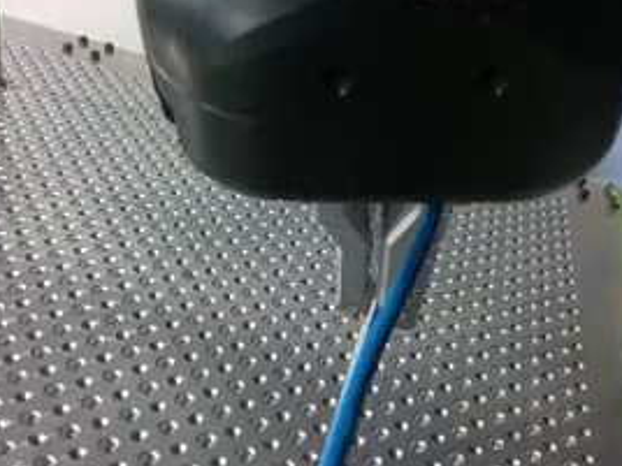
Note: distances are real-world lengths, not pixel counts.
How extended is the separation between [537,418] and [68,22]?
0.972m

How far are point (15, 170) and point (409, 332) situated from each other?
305 mm

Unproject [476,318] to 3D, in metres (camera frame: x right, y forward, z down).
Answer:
(0.110, 0.465, 0.057)

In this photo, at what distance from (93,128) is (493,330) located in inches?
14.30

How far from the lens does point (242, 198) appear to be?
541 millimetres

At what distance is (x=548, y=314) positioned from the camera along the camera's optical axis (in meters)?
0.486

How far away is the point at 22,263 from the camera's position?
0.427 m

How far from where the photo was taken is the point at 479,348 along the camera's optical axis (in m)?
0.438

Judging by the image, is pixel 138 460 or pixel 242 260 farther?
pixel 242 260

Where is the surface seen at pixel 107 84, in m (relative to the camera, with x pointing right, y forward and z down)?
(-0.191, 0.674, -0.140)

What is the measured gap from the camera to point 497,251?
547mm

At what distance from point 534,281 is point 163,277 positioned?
269 millimetres

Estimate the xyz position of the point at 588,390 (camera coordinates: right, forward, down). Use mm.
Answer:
(168, 423, 96)

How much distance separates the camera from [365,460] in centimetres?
34.8

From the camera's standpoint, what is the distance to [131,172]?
1.784ft

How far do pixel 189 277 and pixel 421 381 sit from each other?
0.523 ft

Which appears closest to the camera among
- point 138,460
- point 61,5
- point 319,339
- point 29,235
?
point 138,460

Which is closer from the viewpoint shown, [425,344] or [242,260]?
[425,344]

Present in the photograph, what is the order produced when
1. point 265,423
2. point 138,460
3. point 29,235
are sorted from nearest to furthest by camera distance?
point 138,460 → point 265,423 → point 29,235

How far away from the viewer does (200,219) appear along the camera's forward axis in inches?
19.95

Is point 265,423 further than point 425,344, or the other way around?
point 425,344

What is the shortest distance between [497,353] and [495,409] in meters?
0.056

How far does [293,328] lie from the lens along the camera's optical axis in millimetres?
423
